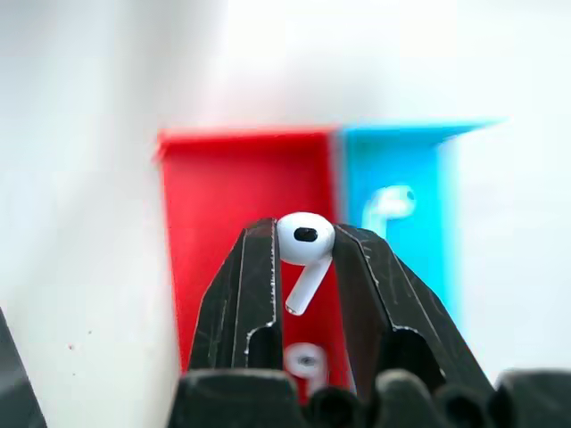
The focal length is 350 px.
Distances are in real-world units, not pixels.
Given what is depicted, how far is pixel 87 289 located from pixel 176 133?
0.078 m

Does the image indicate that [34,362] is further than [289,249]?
Yes

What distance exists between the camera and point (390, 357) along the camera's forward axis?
6.3 cm

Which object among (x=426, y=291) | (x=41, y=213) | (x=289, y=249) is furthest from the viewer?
(x=41, y=213)

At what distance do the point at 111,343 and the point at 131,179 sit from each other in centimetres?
7.4

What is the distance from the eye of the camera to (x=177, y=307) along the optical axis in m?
0.157

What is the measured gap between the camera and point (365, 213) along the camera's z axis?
161 mm

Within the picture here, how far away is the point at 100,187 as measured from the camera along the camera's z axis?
0.149 m

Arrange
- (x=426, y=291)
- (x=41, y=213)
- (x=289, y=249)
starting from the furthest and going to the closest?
1. (x=41, y=213)
2. (x=289, y=249)
3. (x=426, y=291)

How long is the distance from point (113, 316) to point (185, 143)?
0.083m

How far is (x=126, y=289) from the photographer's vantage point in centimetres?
15.4

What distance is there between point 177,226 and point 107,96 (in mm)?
63

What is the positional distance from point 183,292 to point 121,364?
0.142 feet

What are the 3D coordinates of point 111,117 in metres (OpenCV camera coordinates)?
(-0.072, -0.041, 0.148)

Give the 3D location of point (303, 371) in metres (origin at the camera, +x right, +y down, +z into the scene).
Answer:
(0.011, 0.071, 0.157)

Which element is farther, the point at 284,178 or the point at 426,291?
the point at 284,178

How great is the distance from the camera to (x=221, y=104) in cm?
15.6

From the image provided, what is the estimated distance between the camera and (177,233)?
153 mm

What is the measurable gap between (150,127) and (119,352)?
10.1 centimetres

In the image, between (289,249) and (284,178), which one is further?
(284,178)

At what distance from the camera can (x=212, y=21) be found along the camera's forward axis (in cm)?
15.4

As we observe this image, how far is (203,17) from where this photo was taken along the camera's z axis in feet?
0.504

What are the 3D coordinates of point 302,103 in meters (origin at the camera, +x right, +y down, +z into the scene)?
(0.010, -0.050, 0.161)
